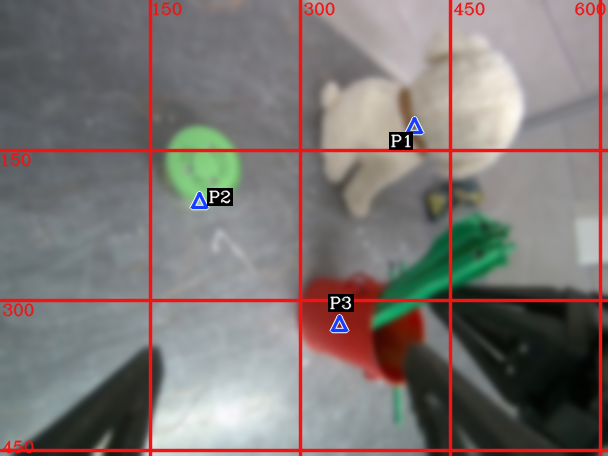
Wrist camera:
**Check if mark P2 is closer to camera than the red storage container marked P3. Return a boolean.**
True

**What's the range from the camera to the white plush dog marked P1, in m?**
0.320 meters.

